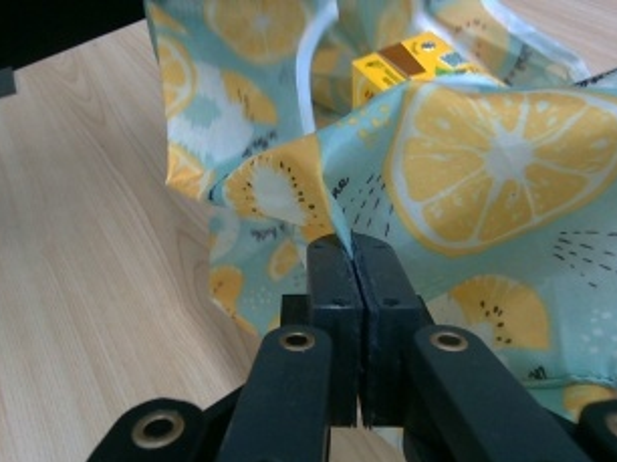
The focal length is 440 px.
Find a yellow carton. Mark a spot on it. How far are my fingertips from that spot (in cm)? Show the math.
Where the fingertips would meet: pixel (342, 267), depth ≈ 11.2 cm
Yellow carton: pixel (422, 57), depth ≈ 17.0 cm
Ahead = object depth - fingertip depth = 17.0 - 11.2 = 5.8 cm
Right of the fingertips ≈ 3.6 cm
Down from the fingertips ≈ -7.8 cm
Straight-line distance = sqrt(ahead^2 + right^2 + down^2) = sqrt(5.8^2 + 3.6^2 + (-7.8)^2) = 10.4 cm
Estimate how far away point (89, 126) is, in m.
0.352
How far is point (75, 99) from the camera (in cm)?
37.7
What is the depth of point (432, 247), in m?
0.128
